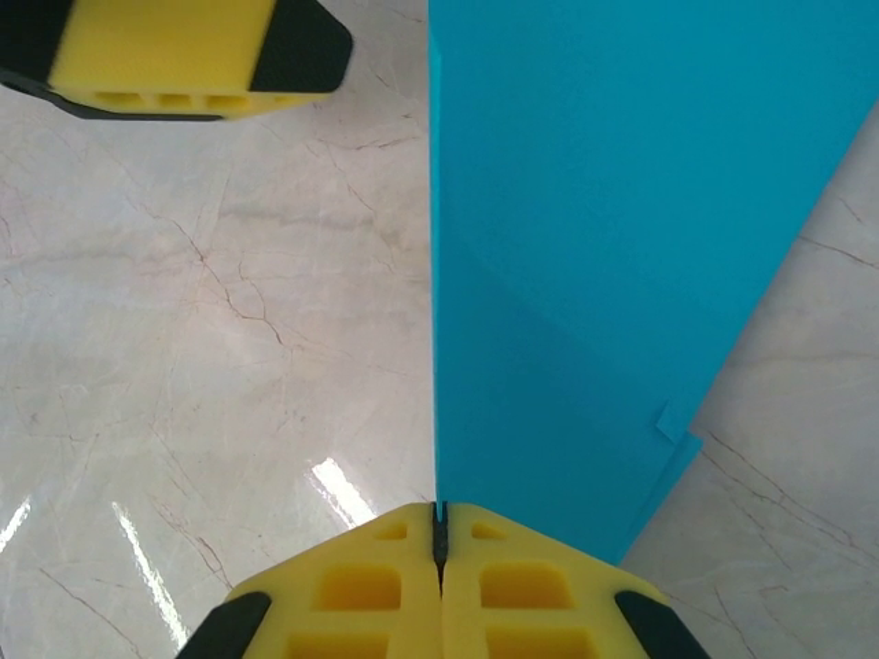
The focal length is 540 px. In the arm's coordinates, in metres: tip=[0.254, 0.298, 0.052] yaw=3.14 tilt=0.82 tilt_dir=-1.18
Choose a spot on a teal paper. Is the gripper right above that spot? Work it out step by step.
Teal paper: pixel (618, 206)
Where the gripper would land: (507, 520)
Offset right in the image ~ 0.034 m
Offset up in the image ~ 0.073 m
Image right, in the arm's axes = (cos(yaw), sin(yaw)) = (cos(3.14), sin(3.14)) = (-1.000, 0.002)
Image up, in the arm's axes = (-sin(yaw), cos(yaw)) = (-0.002, -1.000)
Move = offset right * image right + offset up * image up = 0.034 * (-1.000, 0.002) + 0.073 * (-0.002, -1.000) = (-0.034, -0.073) m
Goal = tip + move = (0.254, 0.298) + (-0.034, -0.073) = (0.220, 0.225) m
Distance to move = sqrt((-0.034)**2 + (-0.073)**2) = 0.081 m
Lined up (within 0.02 m)? 0.081 >= 0.02, so no
